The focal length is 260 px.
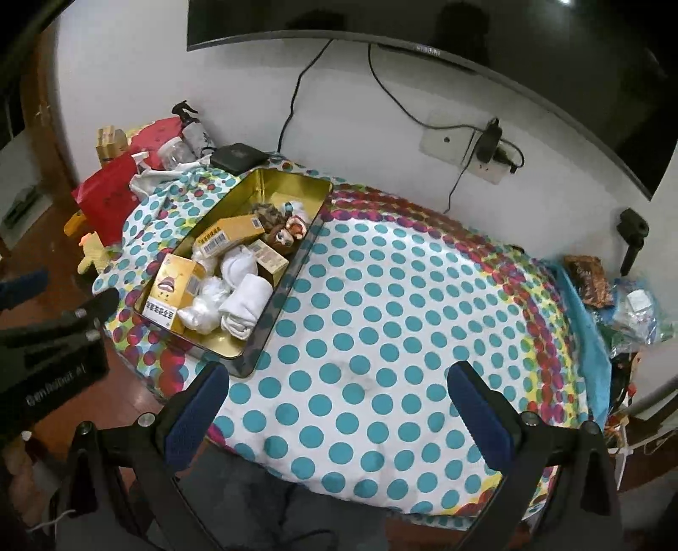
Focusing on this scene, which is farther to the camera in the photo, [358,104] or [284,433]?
[358,104]

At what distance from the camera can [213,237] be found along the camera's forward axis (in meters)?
0.275

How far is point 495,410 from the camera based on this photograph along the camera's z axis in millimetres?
68

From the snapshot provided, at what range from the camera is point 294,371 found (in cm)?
27.5

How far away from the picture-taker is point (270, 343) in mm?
291

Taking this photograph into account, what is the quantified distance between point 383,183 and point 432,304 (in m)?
0.298

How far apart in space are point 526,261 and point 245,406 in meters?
0.587

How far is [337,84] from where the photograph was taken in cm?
38.9

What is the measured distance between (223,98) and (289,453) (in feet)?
2.347

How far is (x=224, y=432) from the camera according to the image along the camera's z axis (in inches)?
8.69

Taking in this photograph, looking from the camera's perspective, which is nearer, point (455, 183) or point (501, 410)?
point (501, 410)

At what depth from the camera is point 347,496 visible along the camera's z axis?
19.8cm

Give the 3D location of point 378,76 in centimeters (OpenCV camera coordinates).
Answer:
(7.3, -38.0, 35.3)

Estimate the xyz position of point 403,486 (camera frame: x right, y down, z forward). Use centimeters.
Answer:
(6.8, 20.5, 20.6)

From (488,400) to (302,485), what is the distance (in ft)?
0.728

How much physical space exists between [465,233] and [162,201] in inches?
24.35

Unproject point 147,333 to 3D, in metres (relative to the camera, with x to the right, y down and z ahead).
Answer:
(-0.244, 0.059, 0.266)

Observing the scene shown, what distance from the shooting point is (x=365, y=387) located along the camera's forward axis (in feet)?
0.896

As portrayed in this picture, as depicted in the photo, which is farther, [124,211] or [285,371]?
[124,211]

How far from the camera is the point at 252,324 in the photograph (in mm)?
248

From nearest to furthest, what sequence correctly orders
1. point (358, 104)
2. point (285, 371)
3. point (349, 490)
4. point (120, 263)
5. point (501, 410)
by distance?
point (501, 410) < point (349, 490) < point (285, 371) < point (120, 263) < point (358, 104)

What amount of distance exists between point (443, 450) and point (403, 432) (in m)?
0.054

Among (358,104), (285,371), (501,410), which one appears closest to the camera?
(501,410)
